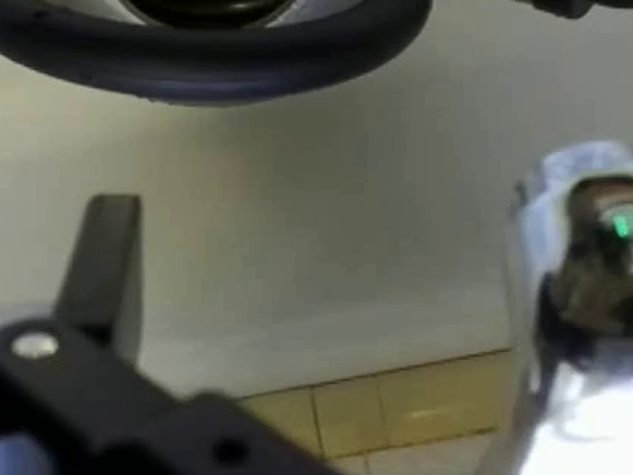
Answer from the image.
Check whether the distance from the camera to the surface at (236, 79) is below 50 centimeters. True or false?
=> True.
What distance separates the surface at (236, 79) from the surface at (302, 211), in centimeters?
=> They're about 19.9 centimeters apart.
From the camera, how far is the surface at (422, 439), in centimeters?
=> Approximately 42.5 centimeters.
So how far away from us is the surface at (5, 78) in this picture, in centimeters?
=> Roughly 50.9 centimeters.
